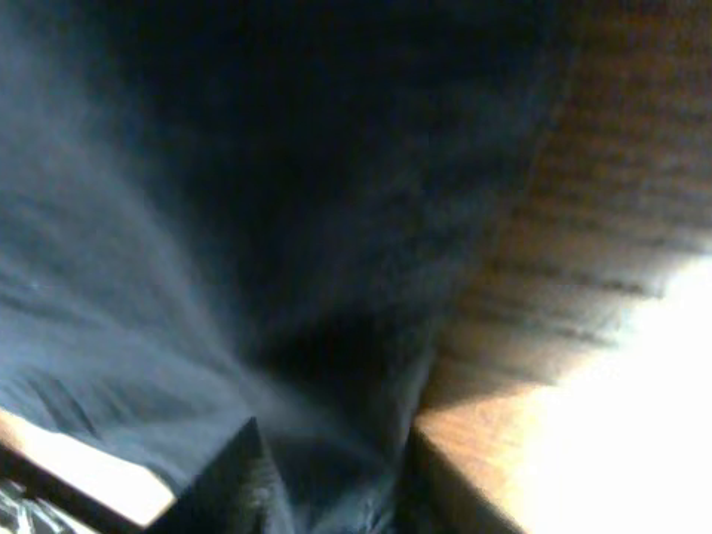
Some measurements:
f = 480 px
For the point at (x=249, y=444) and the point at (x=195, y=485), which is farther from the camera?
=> My answer is the point at (x=249, y=444).
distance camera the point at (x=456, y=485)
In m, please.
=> About 0.068 metres.
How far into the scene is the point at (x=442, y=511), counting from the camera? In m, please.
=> Roughly 0.069 metres.
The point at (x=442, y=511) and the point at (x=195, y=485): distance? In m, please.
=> They're about 0.035 metres apart.
